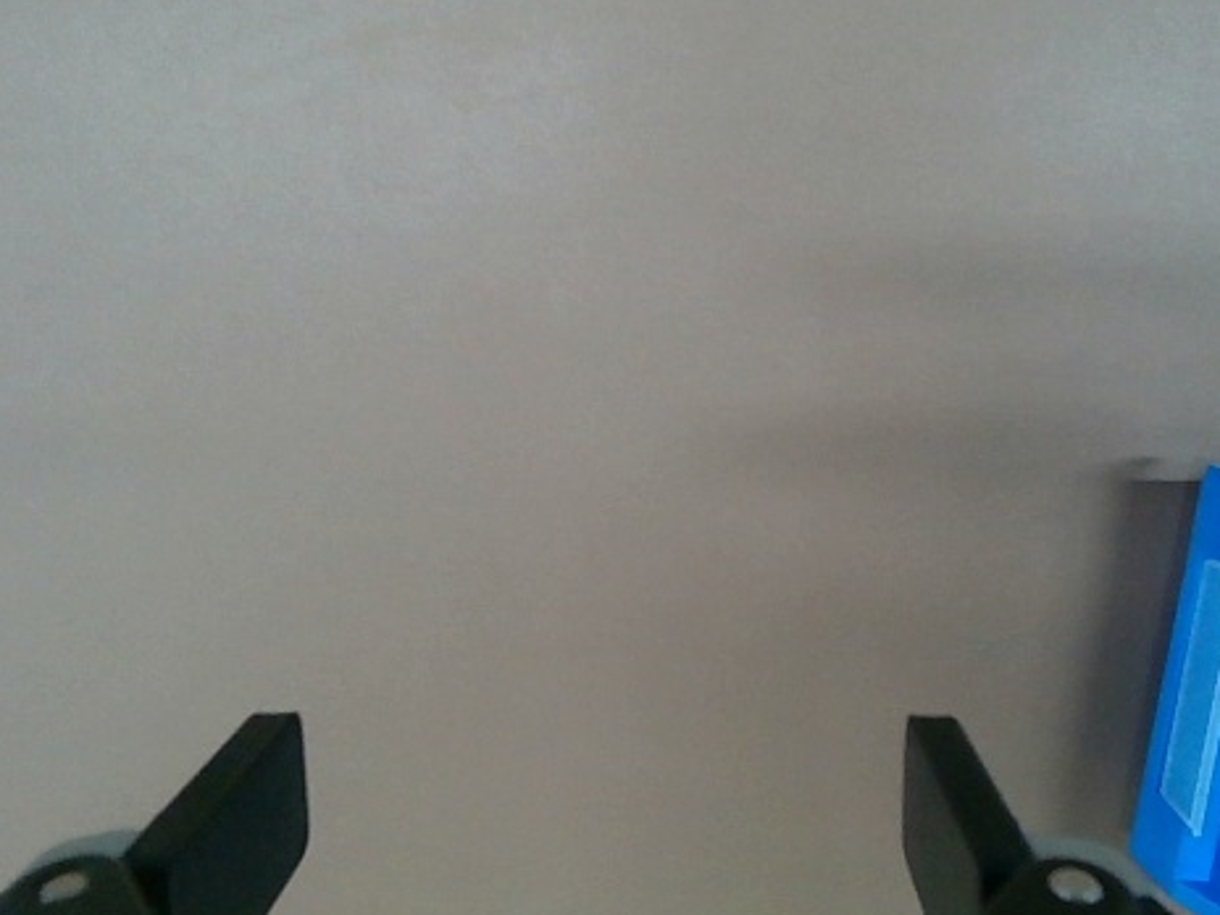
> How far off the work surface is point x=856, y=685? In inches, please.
About 0 inches
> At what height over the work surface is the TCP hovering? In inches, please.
About 16 inches
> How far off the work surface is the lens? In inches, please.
About 22 inches
